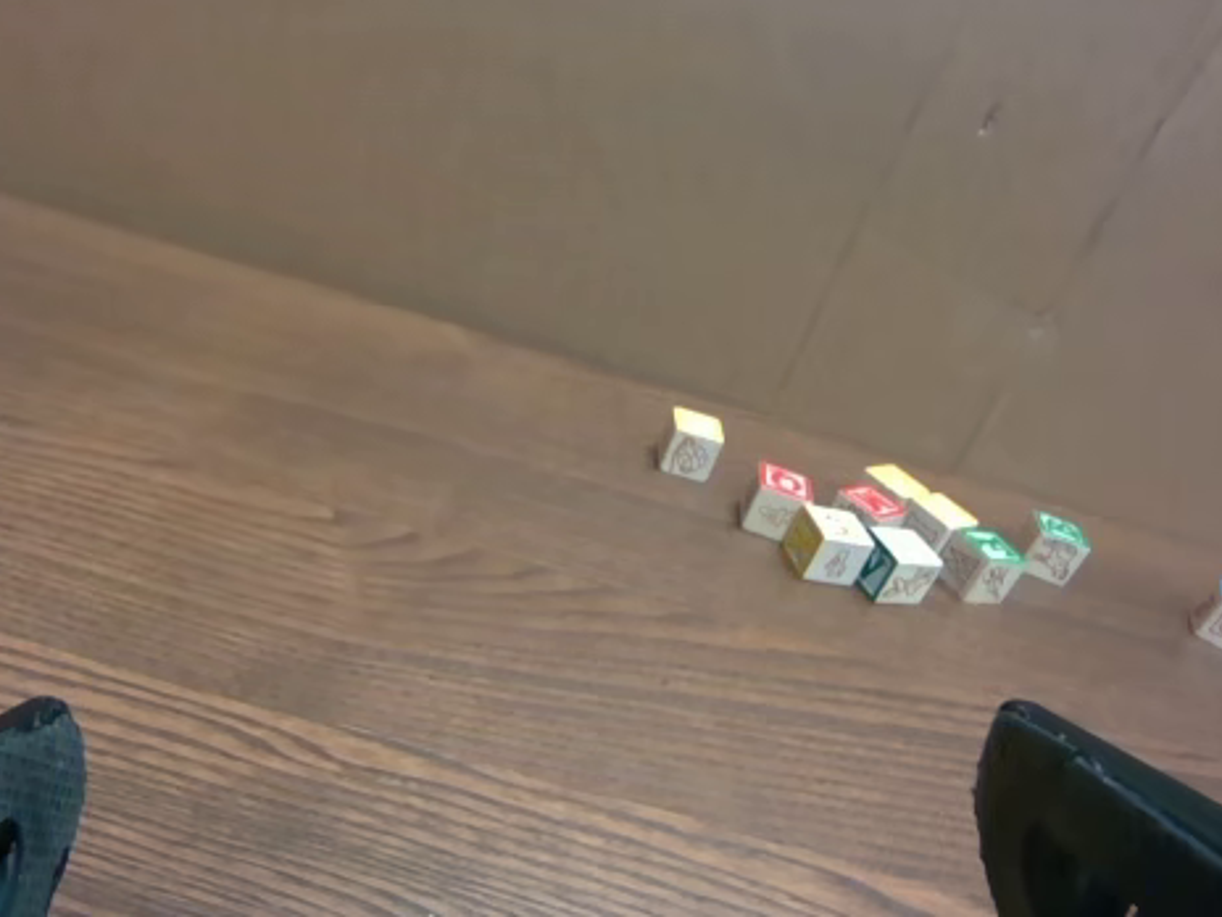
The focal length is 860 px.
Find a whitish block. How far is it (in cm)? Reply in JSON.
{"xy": [780, 494], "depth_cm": 47.1}
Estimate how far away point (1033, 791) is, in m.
0.080
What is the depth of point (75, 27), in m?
0.567
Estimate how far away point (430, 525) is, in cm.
40.9
